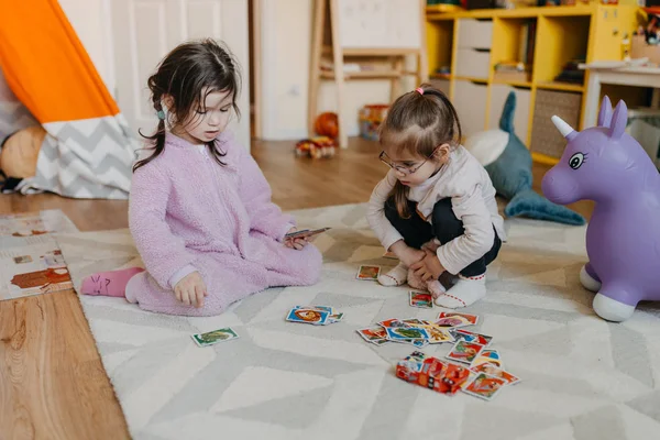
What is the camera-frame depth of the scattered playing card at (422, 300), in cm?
158.8
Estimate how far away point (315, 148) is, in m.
3.542
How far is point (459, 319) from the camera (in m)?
1.480
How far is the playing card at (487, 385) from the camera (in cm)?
117.5
